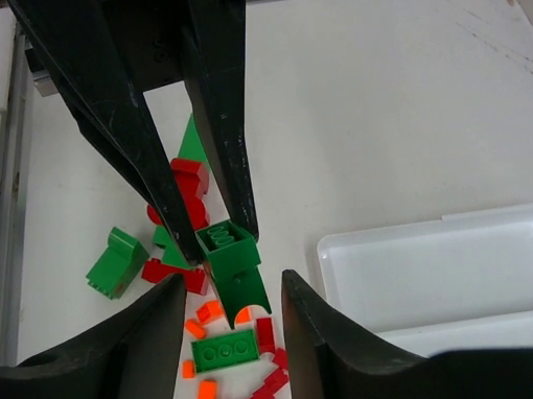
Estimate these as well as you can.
If someone who confuses left with right were asked to point at the object on the right here, which would they point at, the orange brick @ x=207, y=397 or the small green lego @ x=123, y=258?
the small green lego
If the orange brick @ x=207, y=397 slid steadily rightward across the picture while the small green lego @ x=123, y=258 stayed put, would their side-to-side gap shrink at first?
no
When a scanner sweeps this picture from top to bottom, does it reach the small green lego @ x=123, y=258 later than the orange brick @ x=207, y=397?
no
